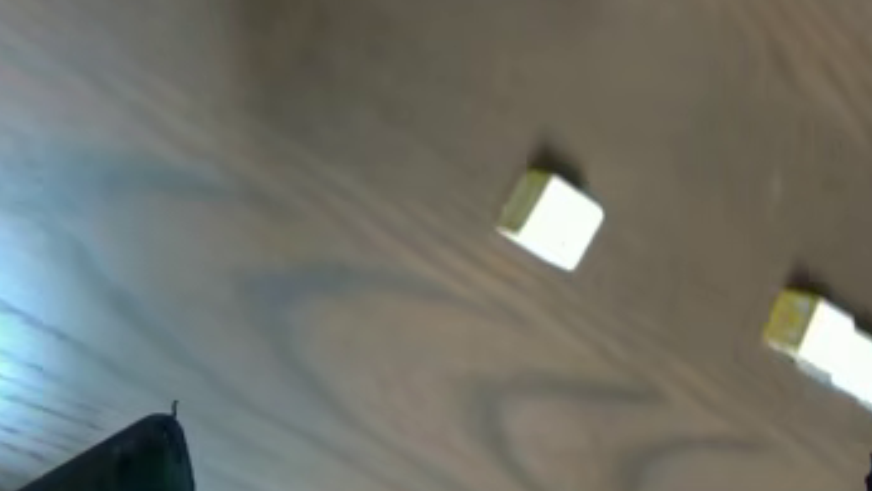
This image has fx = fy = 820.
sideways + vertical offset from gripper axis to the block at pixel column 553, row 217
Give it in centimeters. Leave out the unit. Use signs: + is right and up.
(0.9, -9.8)
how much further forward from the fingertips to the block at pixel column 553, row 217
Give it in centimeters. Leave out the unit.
23.4
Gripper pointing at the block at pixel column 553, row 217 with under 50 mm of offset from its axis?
No
